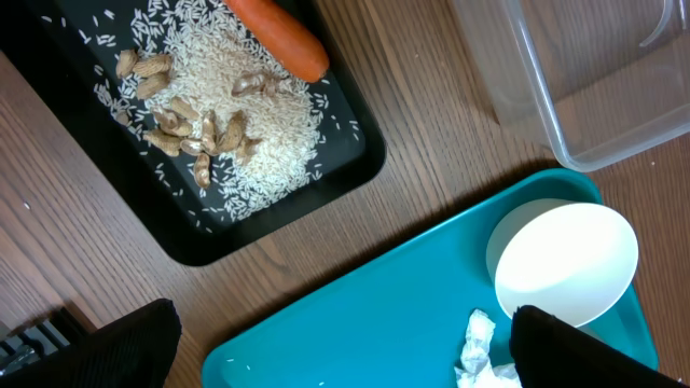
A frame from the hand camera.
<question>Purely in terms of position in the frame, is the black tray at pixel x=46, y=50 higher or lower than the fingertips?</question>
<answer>Higher.</answer>
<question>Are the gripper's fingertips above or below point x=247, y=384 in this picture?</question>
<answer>Above.</answer>
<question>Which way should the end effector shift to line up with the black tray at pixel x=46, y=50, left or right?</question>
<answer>left</answer>
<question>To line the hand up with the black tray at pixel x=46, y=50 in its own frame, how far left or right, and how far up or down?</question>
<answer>21.0 centimeters to the left; 5.6 centimeters up.</answer>
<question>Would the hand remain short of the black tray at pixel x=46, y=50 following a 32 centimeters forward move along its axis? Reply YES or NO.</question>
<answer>NO.</answer>
